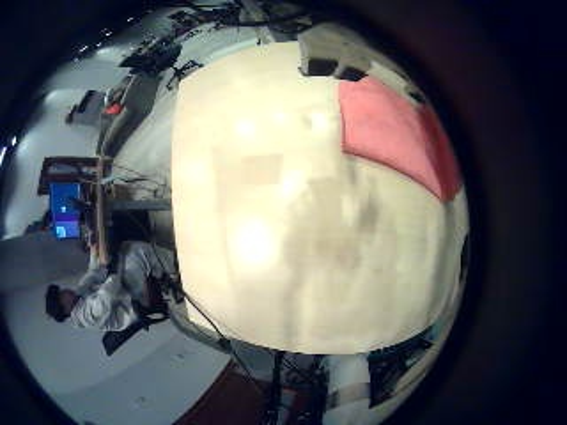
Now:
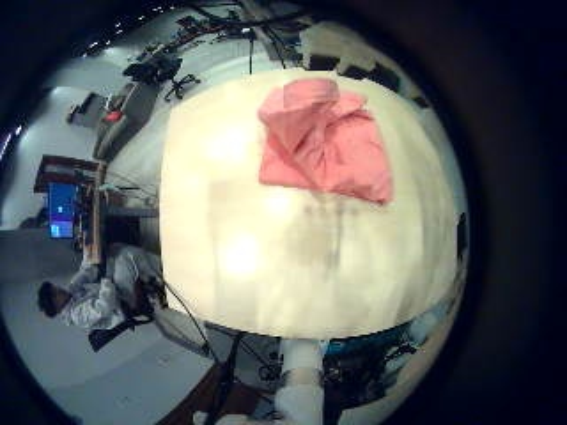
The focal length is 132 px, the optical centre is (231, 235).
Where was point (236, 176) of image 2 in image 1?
[289, 146]
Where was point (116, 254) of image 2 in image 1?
[126, 251]
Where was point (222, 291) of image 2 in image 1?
[266, 309]
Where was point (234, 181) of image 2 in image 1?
[287, 154]
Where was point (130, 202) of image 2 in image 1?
[138, 195]
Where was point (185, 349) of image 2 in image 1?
[201, 344]
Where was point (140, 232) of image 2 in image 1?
[151, 227]
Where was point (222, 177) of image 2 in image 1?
[266, 149]
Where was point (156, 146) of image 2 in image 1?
[161, 134]
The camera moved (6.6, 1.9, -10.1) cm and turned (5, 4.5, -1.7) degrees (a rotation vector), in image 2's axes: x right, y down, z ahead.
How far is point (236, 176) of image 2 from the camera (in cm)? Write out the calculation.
Same point in image 1: (289, 146)
Lens distortion: too large to triangulate
Depth ≈ 28.3 cm
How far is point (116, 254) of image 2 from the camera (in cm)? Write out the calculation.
Same point in image 1: (126, 251)
Lens distortion: too large to triangulate
Depth ≈ 97.7 cm
